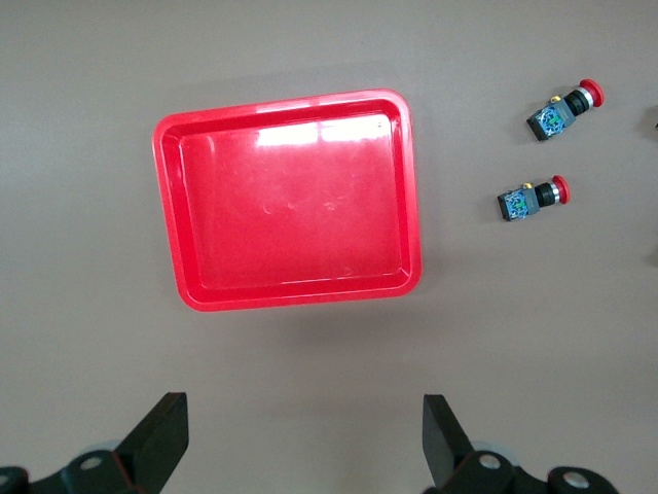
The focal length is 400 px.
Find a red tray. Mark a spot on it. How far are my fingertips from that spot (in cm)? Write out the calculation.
Where the fingertips would meet: at (307, 402), depth ≈ 16.4 cm
Red tray: at (288, 196), depth ≈ 54.3 cm
Ahead = object depth - fingertip depth = 54.3 - 16.4 = 37.9 cm
Right of the fingertips ≈ -4.9 cm
Down from the fingertips ≈ -13.8 cm
Straight-line distance = sqrt(ahead^2 + right^2 + down^2) = sqrt(37.9^2 + (-4.9)^2 + (-13.8)^2) = 40.6 cm
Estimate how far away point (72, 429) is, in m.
0.64
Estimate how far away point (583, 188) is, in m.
0.52
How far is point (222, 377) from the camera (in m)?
0.60
